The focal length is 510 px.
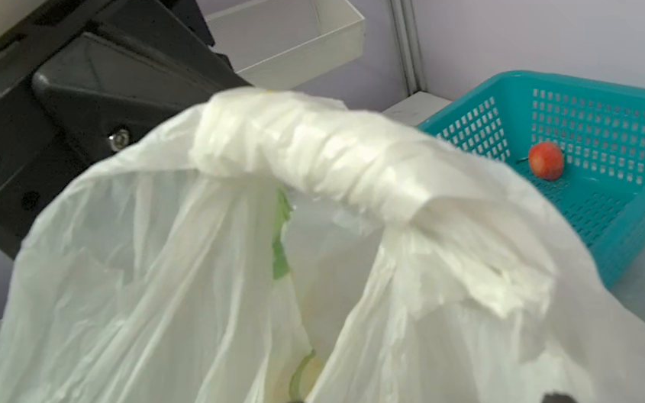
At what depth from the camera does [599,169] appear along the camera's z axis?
0.537m

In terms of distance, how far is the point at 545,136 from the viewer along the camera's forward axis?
0.588 meters

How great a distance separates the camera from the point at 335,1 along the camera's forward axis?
0.711m

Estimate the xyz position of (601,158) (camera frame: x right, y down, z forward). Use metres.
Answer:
(0.314, -0.045, 0.532)

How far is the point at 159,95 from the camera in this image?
0.159 m

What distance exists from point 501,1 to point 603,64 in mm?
174

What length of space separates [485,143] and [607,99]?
15.0 centimetres

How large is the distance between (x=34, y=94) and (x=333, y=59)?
557mm

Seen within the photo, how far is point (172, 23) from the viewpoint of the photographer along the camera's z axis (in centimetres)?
17.3

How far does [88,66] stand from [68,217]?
5.0cm

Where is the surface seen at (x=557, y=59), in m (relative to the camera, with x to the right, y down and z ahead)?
(0.311, -0.175, 0.621)

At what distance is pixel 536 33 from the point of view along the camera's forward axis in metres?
0.634

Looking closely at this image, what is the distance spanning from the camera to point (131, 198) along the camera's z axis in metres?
0.134

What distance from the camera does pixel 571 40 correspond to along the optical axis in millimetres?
587

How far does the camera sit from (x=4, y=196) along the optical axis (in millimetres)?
172

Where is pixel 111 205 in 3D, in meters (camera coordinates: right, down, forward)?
(-0.047, 0.000, 0.134)

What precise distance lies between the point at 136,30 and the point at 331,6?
0.599m
